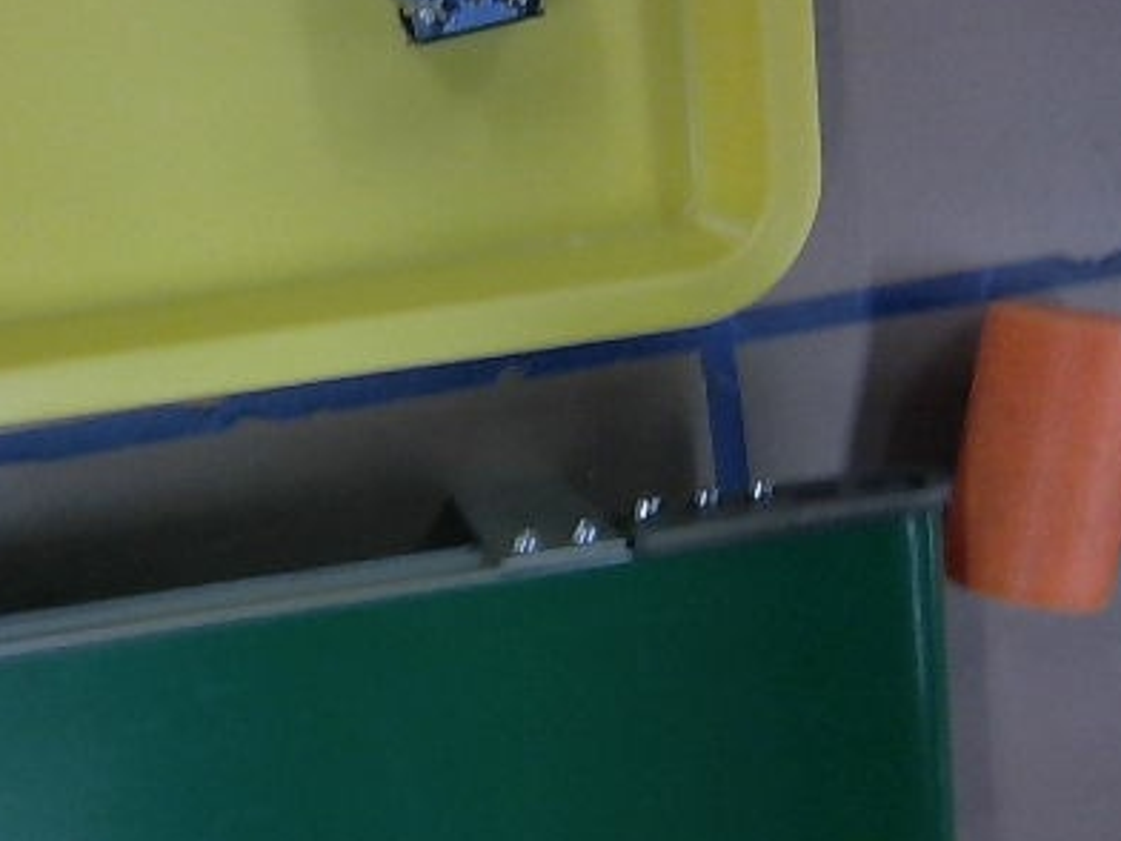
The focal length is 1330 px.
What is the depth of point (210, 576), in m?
0.381
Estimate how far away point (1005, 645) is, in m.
0.407
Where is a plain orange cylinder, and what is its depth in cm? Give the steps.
Location: (1062, 393)
Edges: (1021, 601), (1079, 312)
Size in the image = sqrt((1079 - 1021)^2 + (601 - 312)^2) = 295 px
Real size: about 7.8 cm
Depth = focal length * real size / size in the image = 1330 * 7.8 / 295 = 35.2 cm
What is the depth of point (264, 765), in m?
0.321
